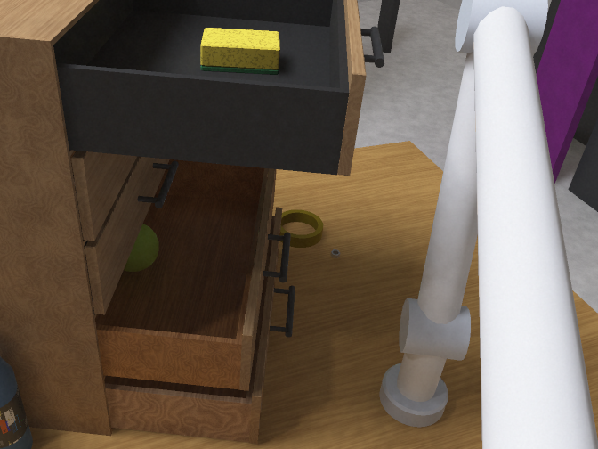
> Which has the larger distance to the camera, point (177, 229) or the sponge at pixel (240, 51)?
Point (177, 229).
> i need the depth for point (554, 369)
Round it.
34 cm.
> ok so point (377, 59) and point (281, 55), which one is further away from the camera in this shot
Point (281, 55).
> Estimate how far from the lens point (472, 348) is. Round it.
104 cm.
